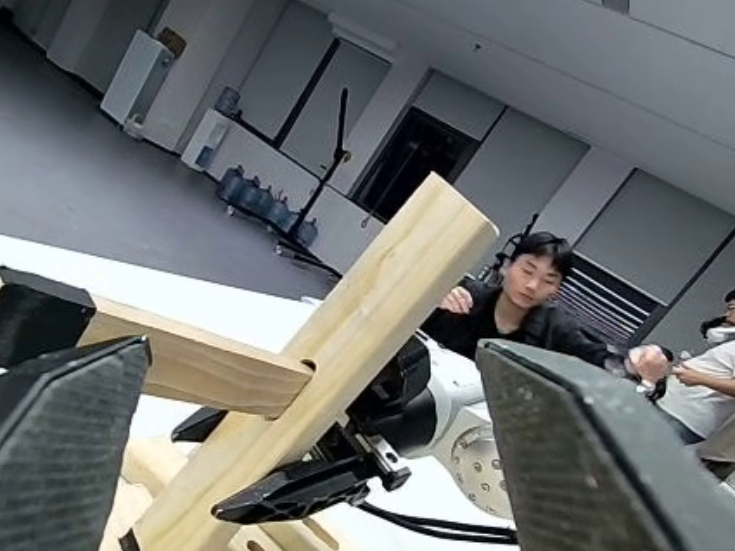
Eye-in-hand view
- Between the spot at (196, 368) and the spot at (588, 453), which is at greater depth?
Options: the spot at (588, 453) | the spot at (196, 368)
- the spot at (196, 368)
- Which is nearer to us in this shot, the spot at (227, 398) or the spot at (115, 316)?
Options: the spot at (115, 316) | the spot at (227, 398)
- the spot at (115, 316)
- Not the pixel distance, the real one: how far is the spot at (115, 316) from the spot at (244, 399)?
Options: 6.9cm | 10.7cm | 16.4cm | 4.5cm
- 6.9cm
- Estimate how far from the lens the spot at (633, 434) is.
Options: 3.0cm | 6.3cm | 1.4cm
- 6.3cm
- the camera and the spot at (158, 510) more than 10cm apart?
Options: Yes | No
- Yes
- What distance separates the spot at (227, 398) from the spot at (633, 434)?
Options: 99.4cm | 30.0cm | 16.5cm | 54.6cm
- 16.5cm
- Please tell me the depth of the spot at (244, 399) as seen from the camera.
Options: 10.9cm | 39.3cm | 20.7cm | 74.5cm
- 20.7cm
